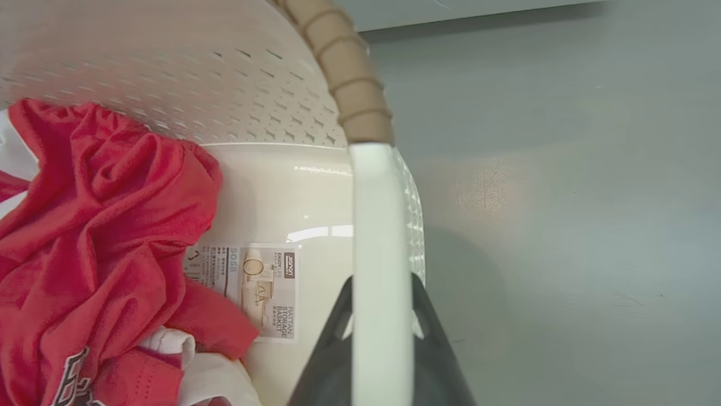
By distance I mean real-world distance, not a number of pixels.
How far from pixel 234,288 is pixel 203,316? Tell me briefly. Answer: I'd say 2.5 centimeters.
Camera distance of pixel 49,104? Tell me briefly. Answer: The camera is 21.0 centimeters from pixel 49,104.
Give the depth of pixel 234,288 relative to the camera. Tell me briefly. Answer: Estimated at 24.4 centimeters.
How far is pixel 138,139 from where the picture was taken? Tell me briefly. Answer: Approximately 20.9 centimeters.
